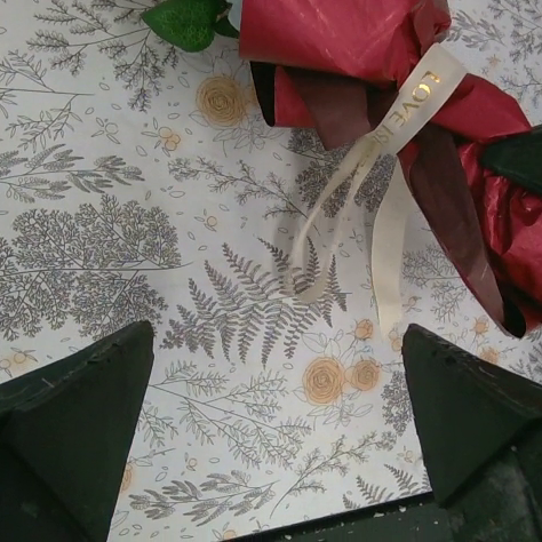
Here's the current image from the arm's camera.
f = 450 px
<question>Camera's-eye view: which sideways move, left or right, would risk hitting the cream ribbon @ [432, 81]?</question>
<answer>right</answer>
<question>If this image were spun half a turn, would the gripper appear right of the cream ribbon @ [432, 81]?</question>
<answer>yes</answer>
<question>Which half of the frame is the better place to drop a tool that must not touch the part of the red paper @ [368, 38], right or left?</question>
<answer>left</answer>
